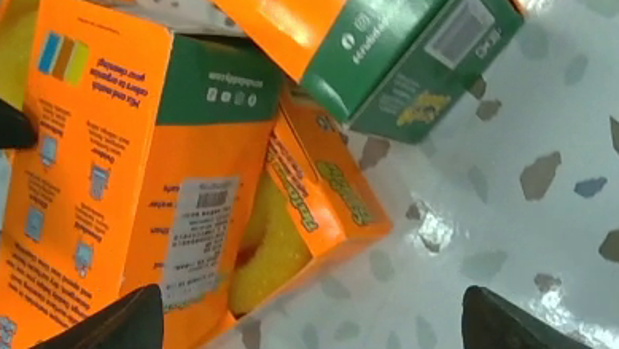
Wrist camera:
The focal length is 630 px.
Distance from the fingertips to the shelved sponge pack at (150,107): 88 mm.
